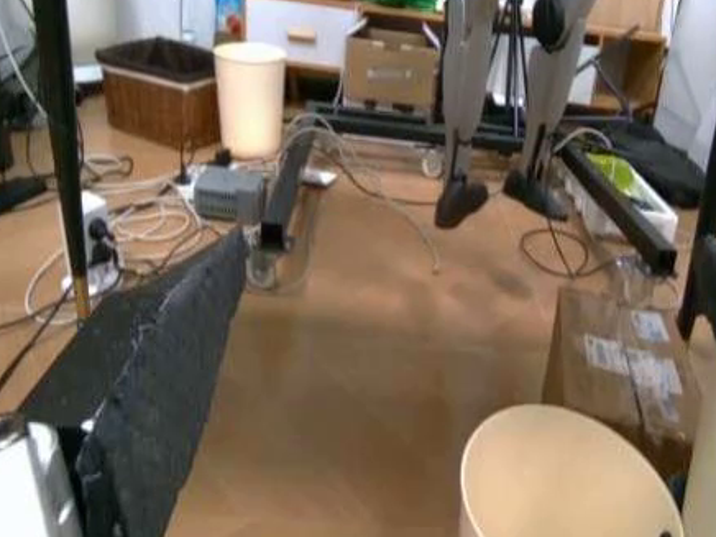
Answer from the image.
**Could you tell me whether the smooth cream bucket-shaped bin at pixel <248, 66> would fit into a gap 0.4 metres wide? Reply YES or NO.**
YES

